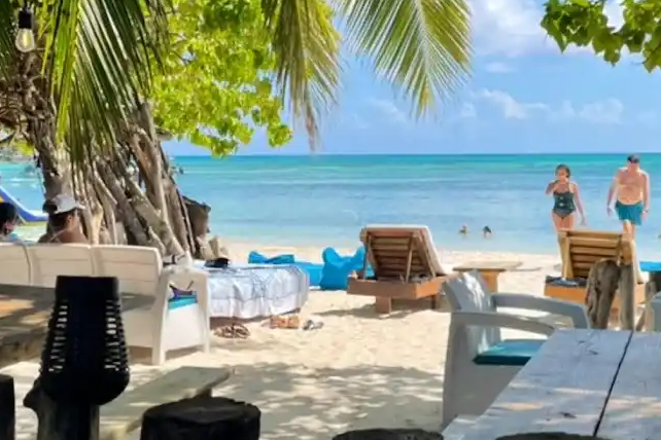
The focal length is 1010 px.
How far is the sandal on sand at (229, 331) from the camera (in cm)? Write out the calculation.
Endpoints: (213, 330), (249, 330)
Physical size ≈ 29.4 cm
Size in the image = 249 - 213 = 36 px
Depth = focal length × physical size / size in the image = 1010 × 29.4 / 36 = 824.8 cm
